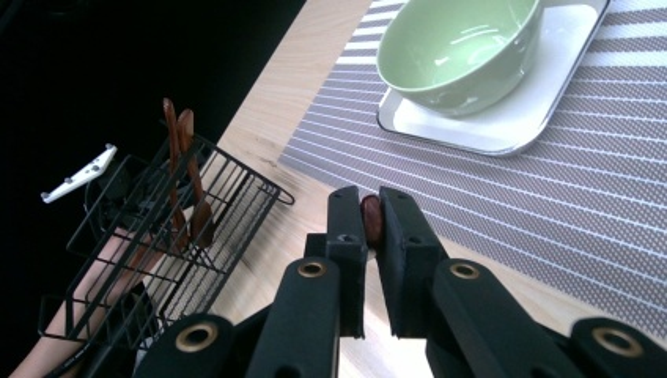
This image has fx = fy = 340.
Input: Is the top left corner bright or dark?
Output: Very dark
Input: Point (208, 65) is less than 55 cm from camera, true?
Output: nope
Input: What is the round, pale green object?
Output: A bowl
Input: What's the camera's distance to the spot @ (372, 218)? Tell me briefly.
Output: Roughly 9.9 cm from the viewpoint.
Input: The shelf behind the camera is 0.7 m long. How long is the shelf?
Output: The shelf is 0.7 m long.
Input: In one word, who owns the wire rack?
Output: Unknown
